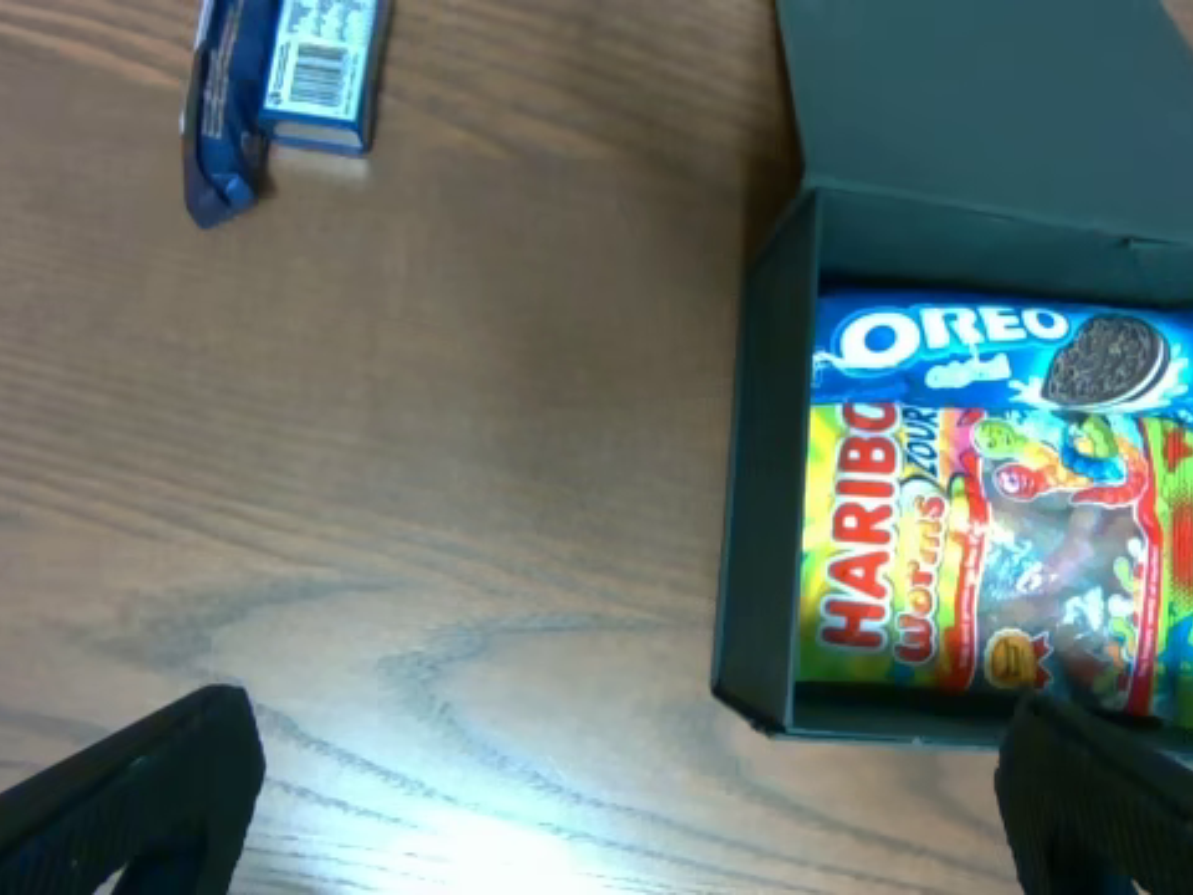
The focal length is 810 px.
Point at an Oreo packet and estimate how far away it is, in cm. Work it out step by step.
Position in the image: (933, 349)
Endpoints: (1013, 409), (1020, 299)
Size in the image = sqrt((1020 - 1013)^2 + (409 - 299)^2) = 110 px
Real size: about 4.2 cm
Depth = focal length * real size / size in the image = 810 * 4.2 / 110 = 30.9 cm
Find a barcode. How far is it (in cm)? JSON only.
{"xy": [321, 60], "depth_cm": 31.4}
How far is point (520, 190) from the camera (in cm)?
34.1
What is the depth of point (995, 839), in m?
0.33
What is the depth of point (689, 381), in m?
0.34
